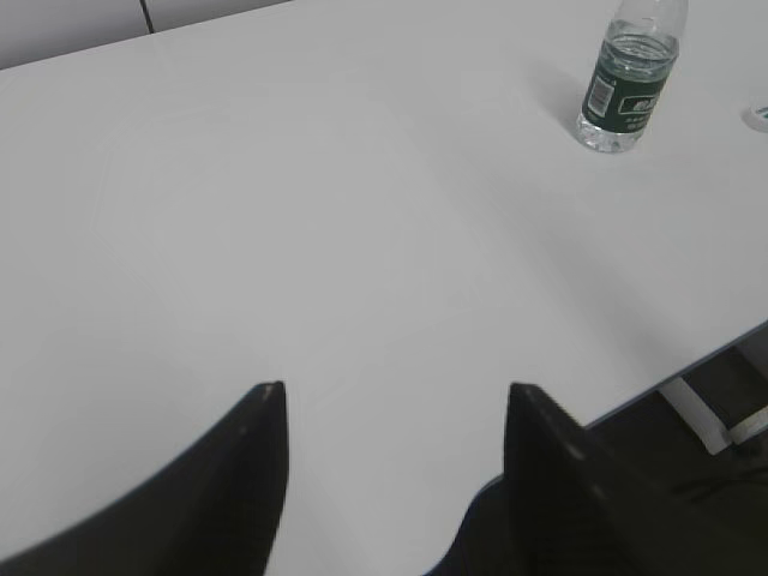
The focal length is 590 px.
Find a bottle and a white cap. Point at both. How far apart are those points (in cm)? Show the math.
Bottle: pixel (641, 45), depth ~ 44.3 cm
White cap: pixel (756, 117), depth ~ 54.8 cm
Difference across the image ~ 15.4 cm
Depth difference = 54.8 - 44.3 = 10.5 cm
Total distance = sqrt(difference across the image**2 + depth difference**2) = sqrt(15.4**2 + 10.5**2) = 18.6 cm
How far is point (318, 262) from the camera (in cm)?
44.2
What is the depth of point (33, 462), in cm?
34.4
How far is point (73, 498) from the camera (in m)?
0.332
